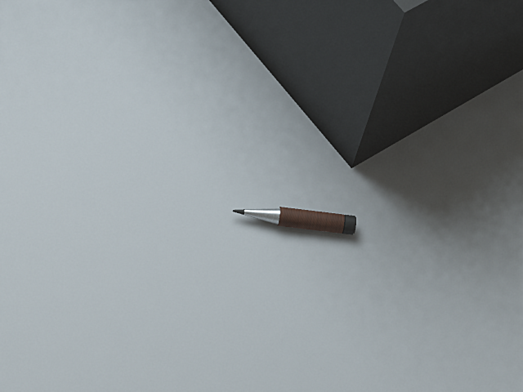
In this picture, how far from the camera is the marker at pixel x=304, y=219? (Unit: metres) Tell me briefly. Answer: Approximately 1.29 metres.
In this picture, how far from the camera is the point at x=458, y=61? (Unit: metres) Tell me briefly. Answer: Approximately 1.30 metres.
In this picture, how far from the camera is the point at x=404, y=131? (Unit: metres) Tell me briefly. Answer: Approximately 1.35 metres.
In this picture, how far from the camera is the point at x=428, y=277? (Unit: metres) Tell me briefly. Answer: Approximately 1.29 metres.
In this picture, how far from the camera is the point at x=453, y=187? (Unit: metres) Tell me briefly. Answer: Approximately 1.34 metres.
